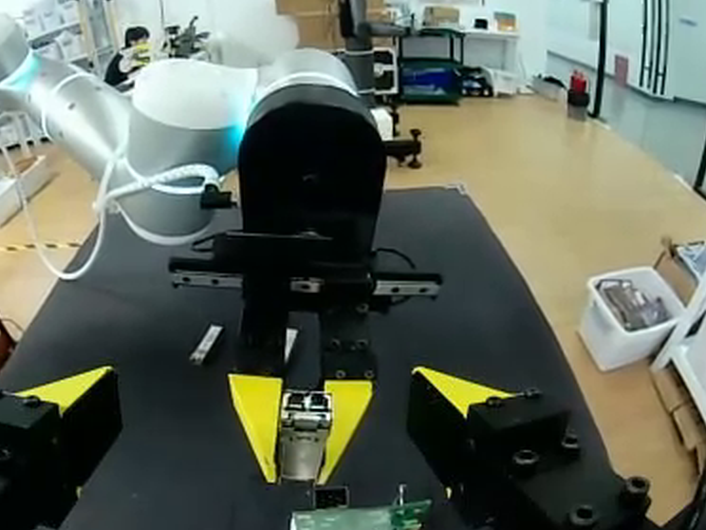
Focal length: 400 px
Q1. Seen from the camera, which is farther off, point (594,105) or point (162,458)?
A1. point (594,105)

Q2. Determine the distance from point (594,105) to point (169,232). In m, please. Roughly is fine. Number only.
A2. 4.4

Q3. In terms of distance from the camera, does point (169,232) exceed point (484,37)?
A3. Nope

